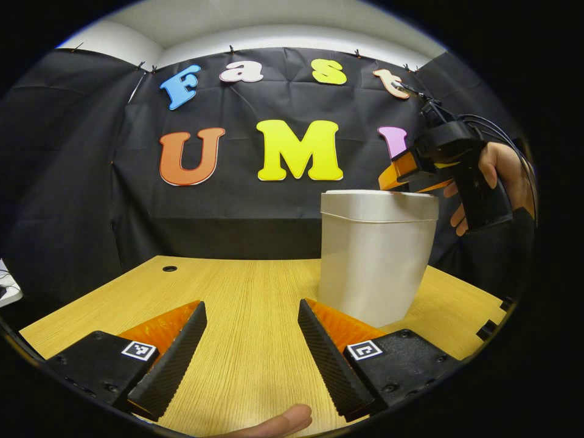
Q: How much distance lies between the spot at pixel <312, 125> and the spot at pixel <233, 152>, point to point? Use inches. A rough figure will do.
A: 14 in
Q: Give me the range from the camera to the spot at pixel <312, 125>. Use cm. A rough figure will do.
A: 73 cm
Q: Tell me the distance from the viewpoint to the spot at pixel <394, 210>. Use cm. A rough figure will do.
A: 24 cm
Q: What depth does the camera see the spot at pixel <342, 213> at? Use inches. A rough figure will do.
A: 12 in
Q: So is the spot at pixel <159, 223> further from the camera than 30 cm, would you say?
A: yes
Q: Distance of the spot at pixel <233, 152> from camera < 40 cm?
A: no
